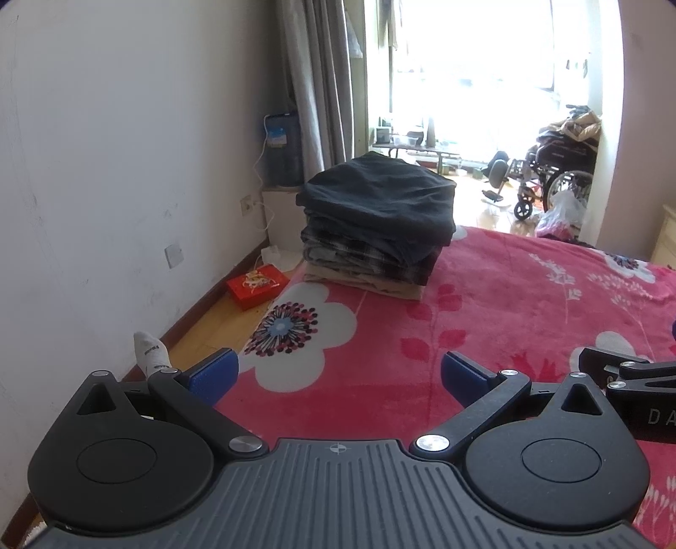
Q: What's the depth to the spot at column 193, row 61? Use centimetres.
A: 88.8 centimetres
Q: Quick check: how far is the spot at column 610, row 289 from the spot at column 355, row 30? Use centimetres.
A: 180.5 centimetres
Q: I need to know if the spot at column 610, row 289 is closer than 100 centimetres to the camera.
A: Yes
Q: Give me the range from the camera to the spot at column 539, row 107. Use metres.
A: 2.202 metres
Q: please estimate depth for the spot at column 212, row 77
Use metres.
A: 1.008 metres
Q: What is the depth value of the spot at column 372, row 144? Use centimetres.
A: 189.2 centimetres
